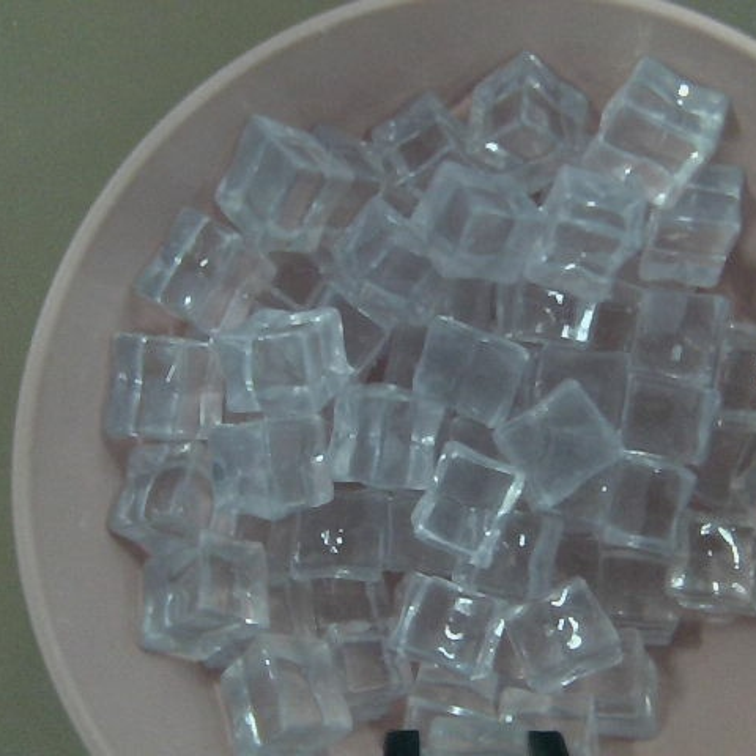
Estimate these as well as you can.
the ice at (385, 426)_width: 2.4 centimeters.
